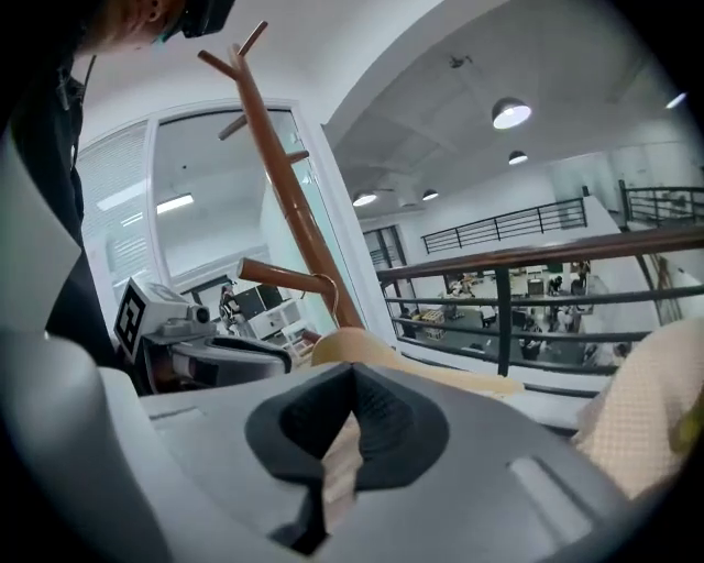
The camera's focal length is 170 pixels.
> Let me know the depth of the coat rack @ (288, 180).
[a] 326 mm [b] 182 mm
b
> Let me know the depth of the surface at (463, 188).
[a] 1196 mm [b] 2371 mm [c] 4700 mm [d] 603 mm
c
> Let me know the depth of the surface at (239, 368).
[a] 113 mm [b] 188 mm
a
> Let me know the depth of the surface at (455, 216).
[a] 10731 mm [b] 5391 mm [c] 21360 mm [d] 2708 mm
b
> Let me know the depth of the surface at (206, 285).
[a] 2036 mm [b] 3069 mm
b
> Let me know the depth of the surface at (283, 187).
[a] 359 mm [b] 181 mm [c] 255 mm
b
